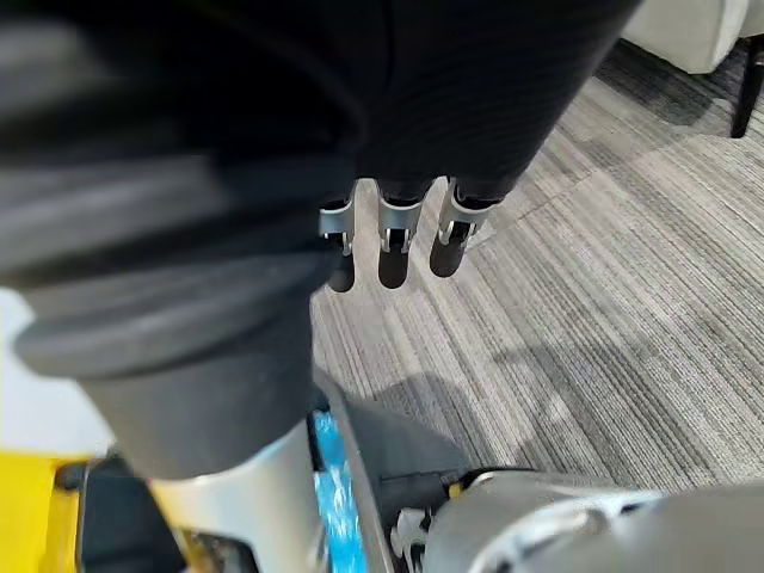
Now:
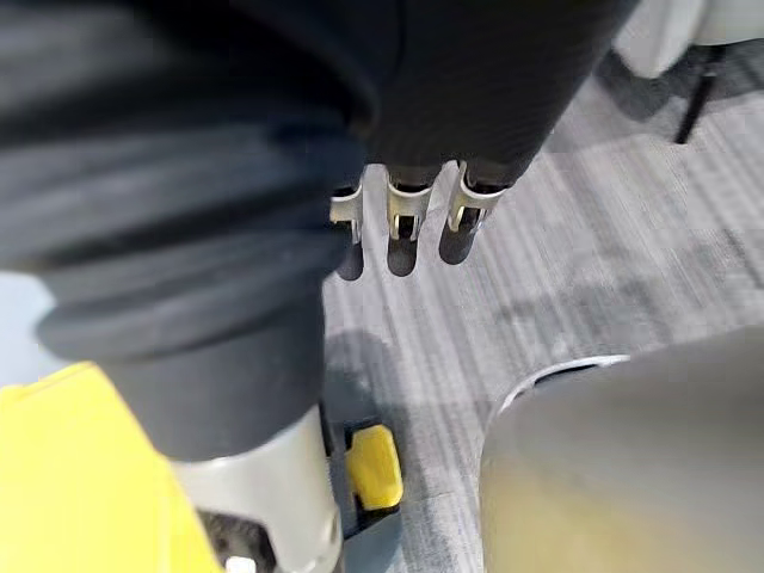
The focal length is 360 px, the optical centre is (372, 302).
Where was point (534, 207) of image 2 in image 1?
[598, 219]
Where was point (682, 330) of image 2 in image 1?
out of view
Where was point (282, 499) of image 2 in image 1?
on the gripper
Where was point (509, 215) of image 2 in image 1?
[572, 231]
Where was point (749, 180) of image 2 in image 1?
out of view
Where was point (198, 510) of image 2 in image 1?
on the gripper
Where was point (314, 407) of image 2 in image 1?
on the gripper
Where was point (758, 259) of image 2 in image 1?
out of view
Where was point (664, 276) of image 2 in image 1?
out of view
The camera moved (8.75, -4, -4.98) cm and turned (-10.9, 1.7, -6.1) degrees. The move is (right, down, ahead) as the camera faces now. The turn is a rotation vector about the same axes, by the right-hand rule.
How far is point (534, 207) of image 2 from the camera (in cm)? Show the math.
In image 1: (598, 219)
Lens distortion: small
Without the rotation = (598, 219) rotated by (10.9, -1.7, 6.1) degrees = (607, 171)
Disparity in x = 607 - 534 = 73 px
Pixels from centre = 607 - 372 = 235 px
Depth = (focal length * move right - pixels from centre * move ahead) / disparity = (360 * 8.75 - 235 * (-4.98)) / 73 = (3150 - (-1170.3)) / 73 = 4320.3 / 73 = 59.2 cm
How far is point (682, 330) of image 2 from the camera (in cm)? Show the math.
In image 1: out of view, so can't triangulate
Estimated depth: about 46.8 cm
